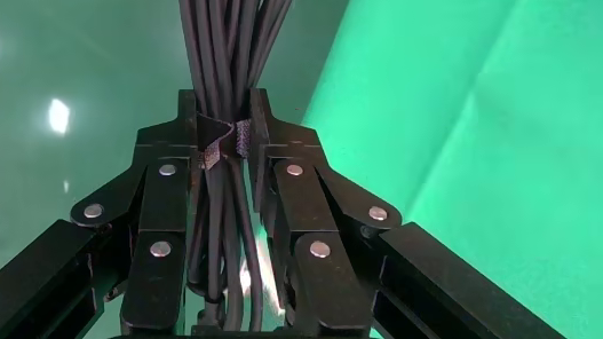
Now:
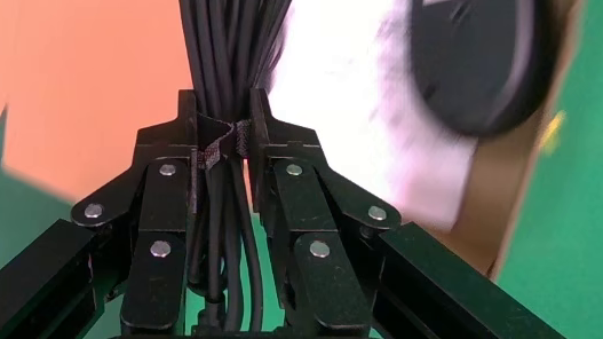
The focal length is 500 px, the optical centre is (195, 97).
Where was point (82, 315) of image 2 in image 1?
on the gripper
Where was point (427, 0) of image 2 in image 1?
out of view
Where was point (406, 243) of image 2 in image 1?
on the gripper
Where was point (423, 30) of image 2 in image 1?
out of view
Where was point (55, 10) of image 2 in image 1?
out of view
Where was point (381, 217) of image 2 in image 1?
on the gripper
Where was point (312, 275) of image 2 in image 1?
on the gripper
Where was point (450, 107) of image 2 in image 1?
out of view
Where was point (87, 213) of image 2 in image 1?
on the gripper
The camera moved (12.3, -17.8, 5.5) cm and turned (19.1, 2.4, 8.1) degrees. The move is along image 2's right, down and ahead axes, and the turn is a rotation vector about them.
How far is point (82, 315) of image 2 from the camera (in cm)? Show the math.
Same point in image 1: it moves with the camera, so can't triangulate
Estimated depth ≈ 10.1 cm
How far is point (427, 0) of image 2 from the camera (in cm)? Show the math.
Same point in image 1: out of view, so can't triangulate
Estimated depth ≈ 24.3 cm
